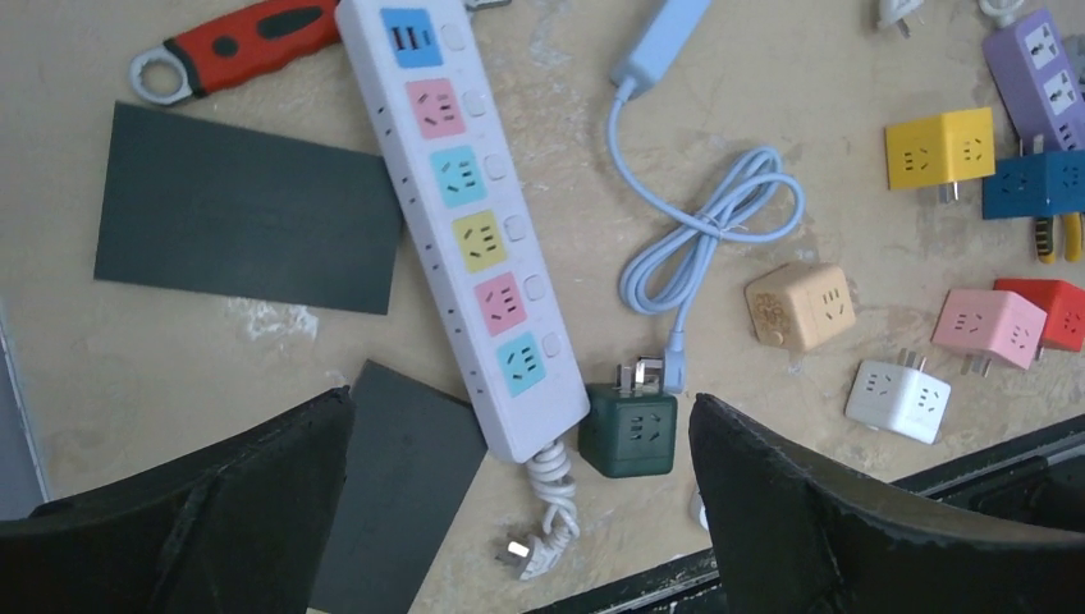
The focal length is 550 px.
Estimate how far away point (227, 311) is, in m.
0.344
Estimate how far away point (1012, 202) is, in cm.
53.4
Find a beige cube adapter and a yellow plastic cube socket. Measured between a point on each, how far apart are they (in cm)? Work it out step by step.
Beige cube adapter: pixel (796, 299), depth ≈ 41.9 cm
Yellow plastic cube socket: pixel (939, 147), depth ≈ 46.3 cm
Offset across the image ≈ 19.4 cm
Depth offset = 46.3 − 41.9 = 4.4 cm
Total distance = √(offset across the image² + depth offset²) = √(19.4² + 4.4²) = 19.9 cm
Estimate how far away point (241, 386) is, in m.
0.350
